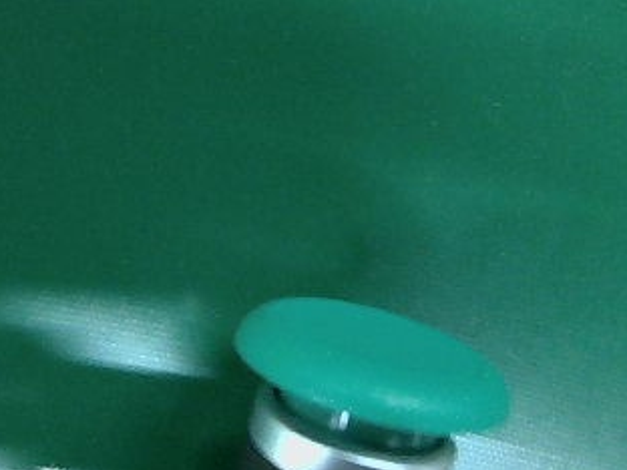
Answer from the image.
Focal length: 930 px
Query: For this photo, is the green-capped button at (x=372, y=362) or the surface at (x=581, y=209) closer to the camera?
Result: the green-capped button at (x=372, y=362)
